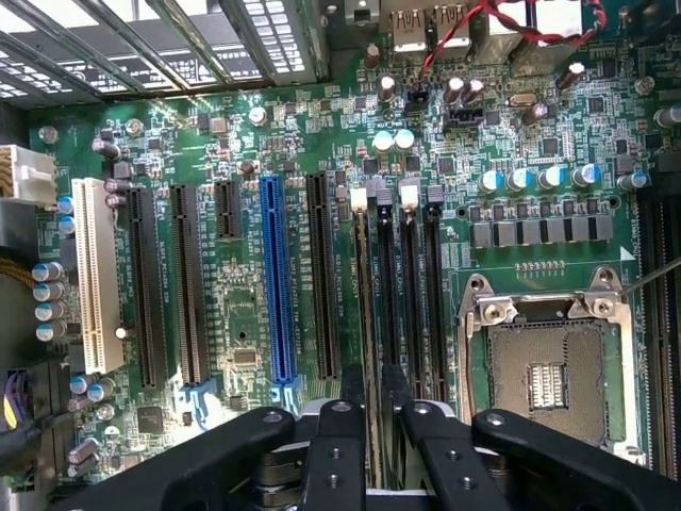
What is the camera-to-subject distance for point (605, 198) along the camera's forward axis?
0.604 ft

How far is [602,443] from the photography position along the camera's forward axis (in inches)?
7.25

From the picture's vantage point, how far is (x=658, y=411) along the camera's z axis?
0.597 feet

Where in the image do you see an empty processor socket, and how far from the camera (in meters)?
(548, 374), 0.185 meters

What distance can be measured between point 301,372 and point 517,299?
0.102 meters

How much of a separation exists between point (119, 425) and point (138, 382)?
23 millimetres

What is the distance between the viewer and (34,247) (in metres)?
0.198

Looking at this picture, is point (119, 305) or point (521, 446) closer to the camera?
point (521, 446)

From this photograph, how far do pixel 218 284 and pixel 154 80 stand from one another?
10.1 centimetres

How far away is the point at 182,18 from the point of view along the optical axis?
13.6 centimetres

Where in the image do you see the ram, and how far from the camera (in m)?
(367, 309), 0.188 m

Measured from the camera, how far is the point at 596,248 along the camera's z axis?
0.605 ft

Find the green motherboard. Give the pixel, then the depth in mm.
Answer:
(234, 318), 195 mm

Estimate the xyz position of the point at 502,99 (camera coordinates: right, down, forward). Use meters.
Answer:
(0.073, -0.072, 0.186)

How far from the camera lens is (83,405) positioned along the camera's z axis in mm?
190

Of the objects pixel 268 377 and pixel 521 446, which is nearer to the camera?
pixel 521 446

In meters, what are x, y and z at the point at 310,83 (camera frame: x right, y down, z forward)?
(-0.014, -0.081, 0.192)

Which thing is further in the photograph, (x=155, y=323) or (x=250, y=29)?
(x=155, y=323)

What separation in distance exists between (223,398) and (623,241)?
0.640ft

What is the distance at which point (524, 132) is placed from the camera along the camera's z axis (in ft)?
0.609
